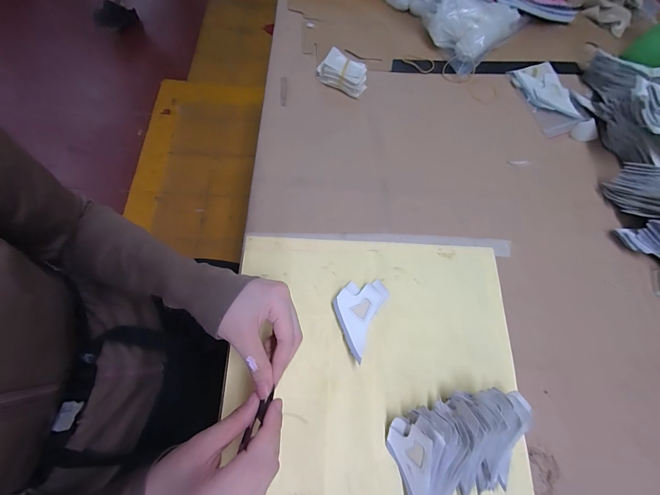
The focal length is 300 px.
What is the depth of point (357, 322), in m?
0.34
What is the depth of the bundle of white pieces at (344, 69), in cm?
44.7
